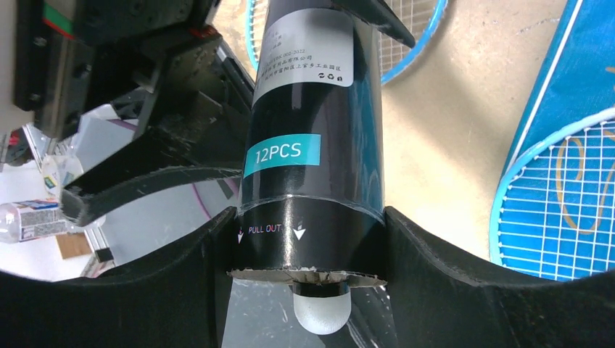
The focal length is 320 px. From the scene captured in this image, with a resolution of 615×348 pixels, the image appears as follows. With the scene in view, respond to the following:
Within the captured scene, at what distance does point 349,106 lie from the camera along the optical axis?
0.426ft

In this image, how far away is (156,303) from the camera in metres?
0.065

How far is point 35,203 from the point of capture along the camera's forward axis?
1.843ft

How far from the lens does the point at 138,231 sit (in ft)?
1.923

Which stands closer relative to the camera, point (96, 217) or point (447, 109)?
point (96, 217)

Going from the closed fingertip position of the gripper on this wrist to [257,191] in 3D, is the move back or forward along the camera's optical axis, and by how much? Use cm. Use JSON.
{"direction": "back", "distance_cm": 3.0}

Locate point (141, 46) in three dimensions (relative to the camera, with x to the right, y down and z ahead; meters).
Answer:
(-0.073, -0.056, 0.132)

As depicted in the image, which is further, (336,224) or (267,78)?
(267,78)

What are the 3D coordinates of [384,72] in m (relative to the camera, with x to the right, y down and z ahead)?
(0.069, -0.104, 0.305)

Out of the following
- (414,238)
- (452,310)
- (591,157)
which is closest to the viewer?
(452,310)

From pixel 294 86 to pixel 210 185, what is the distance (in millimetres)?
359

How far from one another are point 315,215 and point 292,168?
0.79 inches

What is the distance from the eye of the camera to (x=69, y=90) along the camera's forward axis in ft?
0.327

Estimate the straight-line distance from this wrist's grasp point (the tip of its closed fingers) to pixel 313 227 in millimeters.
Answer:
41

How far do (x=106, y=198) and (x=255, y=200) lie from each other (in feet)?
0.203

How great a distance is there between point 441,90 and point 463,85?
0.061 feet

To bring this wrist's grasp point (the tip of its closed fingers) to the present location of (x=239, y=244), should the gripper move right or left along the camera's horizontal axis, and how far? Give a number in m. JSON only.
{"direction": "left", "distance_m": 0.026}

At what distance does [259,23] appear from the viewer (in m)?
0.388

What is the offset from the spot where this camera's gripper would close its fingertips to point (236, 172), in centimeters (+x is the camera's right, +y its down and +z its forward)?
(-4.0, -1.9, 2.3)

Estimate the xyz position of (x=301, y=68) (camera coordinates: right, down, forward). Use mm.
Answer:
(-5, -47, 134)

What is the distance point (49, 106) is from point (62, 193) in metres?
0.033

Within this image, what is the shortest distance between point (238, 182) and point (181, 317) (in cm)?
35.7

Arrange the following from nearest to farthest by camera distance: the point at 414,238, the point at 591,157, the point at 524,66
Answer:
the point at 414,238
the point at 591,157
the point at 524,66

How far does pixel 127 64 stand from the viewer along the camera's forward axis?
0.132 meters

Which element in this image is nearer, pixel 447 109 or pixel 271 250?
pixel 271 250

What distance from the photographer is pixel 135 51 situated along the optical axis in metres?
0.131

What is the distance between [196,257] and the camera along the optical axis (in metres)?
0.089
